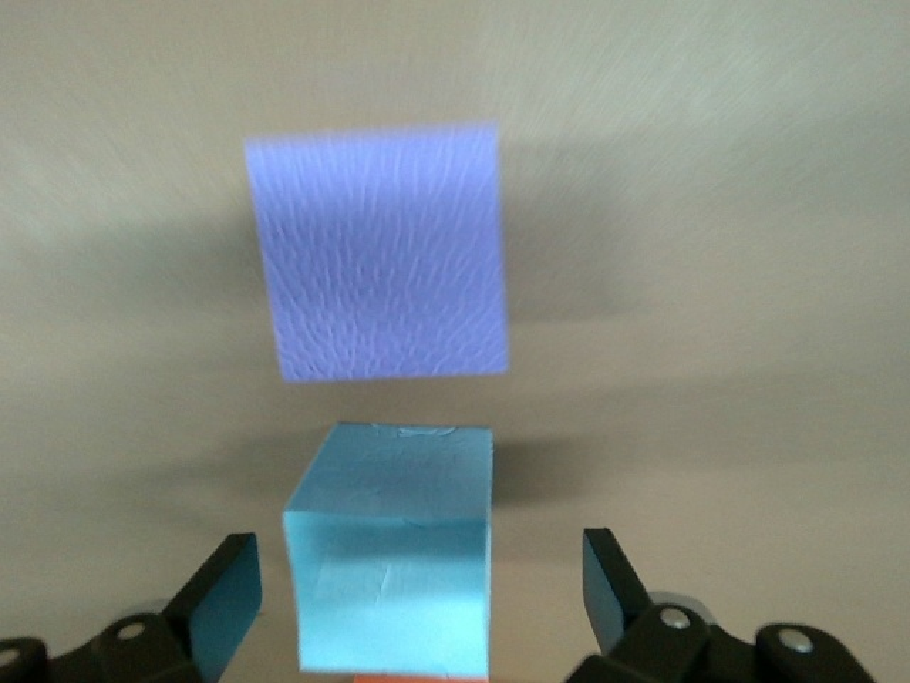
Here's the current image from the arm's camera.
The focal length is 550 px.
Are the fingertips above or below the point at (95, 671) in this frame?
above
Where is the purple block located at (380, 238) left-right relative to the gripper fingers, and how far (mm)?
left 17 mm
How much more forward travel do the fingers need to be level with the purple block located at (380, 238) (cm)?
4.3 cm
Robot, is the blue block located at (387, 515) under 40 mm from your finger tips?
yep
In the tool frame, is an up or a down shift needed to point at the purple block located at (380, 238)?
up
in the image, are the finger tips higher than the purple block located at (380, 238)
nope
